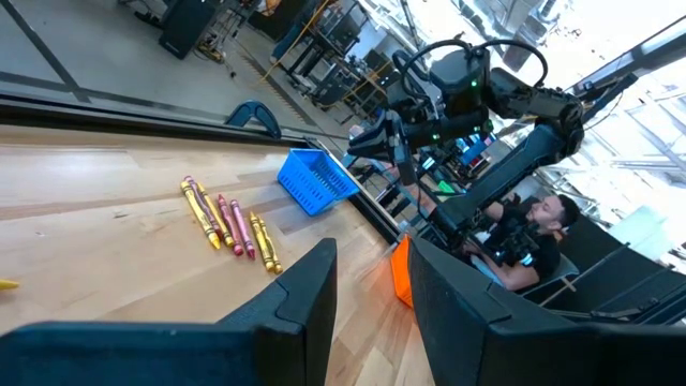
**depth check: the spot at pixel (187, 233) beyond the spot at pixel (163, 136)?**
no

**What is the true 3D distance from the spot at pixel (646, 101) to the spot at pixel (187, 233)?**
approximately 431 cm

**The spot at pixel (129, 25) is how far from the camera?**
approximately 281 cm

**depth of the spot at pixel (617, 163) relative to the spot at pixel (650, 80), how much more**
approximately 61 cm

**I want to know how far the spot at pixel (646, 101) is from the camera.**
approximately 327 cm

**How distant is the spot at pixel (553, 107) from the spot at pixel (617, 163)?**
approximately 409 cm

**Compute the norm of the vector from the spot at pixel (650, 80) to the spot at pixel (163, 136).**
approximately 414 cm

